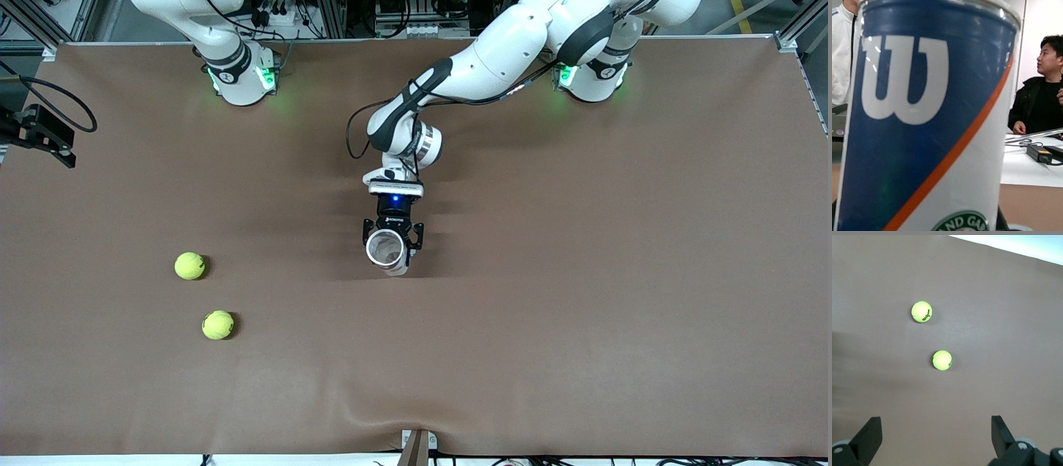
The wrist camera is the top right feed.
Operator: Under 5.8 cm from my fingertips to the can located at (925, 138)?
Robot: No
